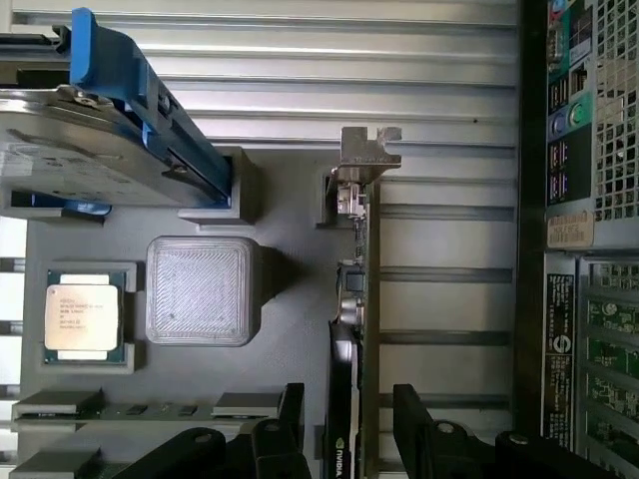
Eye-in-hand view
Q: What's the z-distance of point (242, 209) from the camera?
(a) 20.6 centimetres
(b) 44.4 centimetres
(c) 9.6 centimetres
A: a
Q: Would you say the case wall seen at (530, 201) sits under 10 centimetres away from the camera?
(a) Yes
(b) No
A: b
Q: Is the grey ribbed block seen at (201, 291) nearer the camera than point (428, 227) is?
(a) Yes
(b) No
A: a
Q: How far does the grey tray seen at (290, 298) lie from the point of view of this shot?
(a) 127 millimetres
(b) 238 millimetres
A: b
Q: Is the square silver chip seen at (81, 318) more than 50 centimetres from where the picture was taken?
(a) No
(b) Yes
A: a
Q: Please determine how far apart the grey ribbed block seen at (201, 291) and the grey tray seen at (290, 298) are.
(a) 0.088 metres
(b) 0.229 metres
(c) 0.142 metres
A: c
